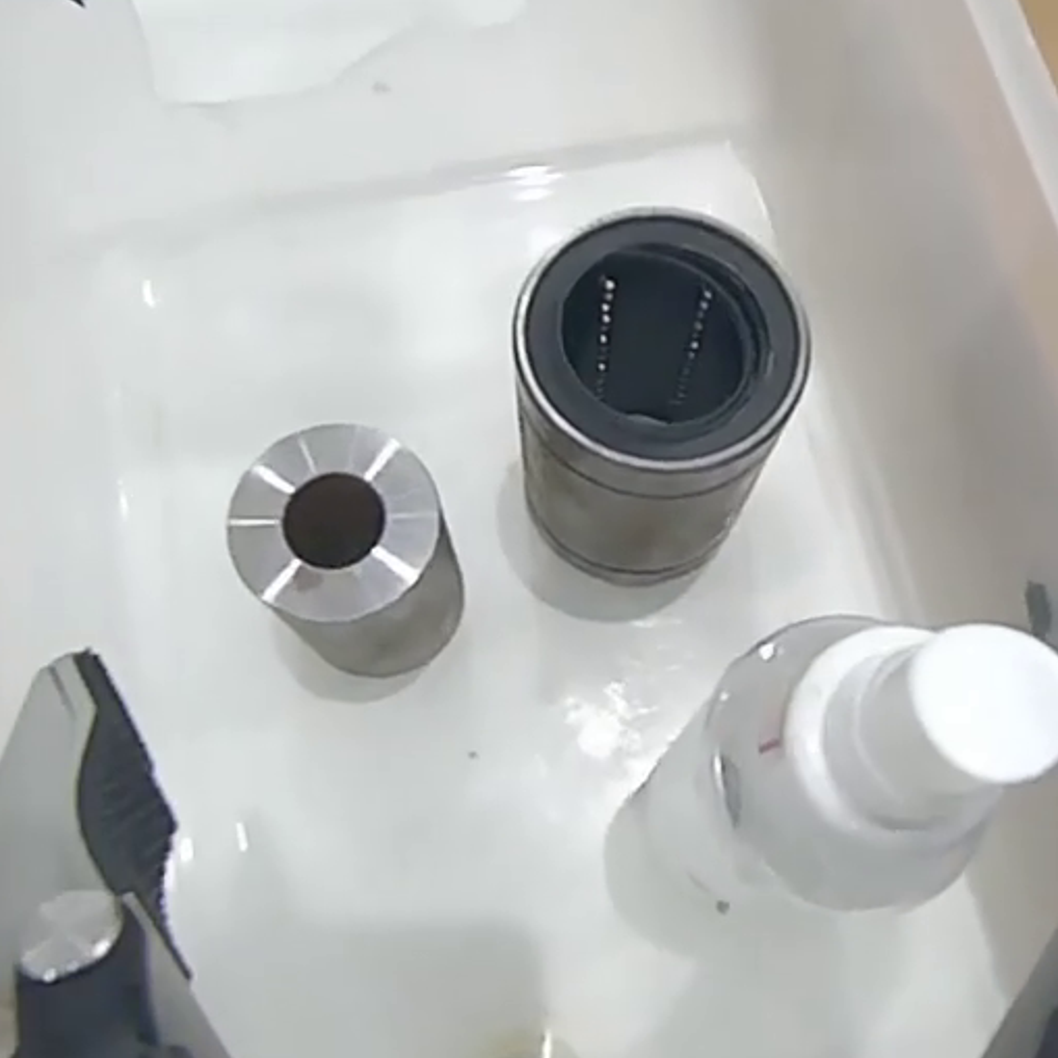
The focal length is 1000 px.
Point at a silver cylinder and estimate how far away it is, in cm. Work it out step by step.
Pixel: (339, 541)
Endpoints: (282, 620), (429, 473)
Span in the image = sqrt((429 - 282)^2 + (620 - 473)^2) = 208 px
Actual span: about 3.7 cm
Depth = focal length * actual span / span in the image = 1000 * 3.7 / 208 = 17.8 cm
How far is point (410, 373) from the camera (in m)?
0.244
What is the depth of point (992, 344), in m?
0.178
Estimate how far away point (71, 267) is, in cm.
24.3
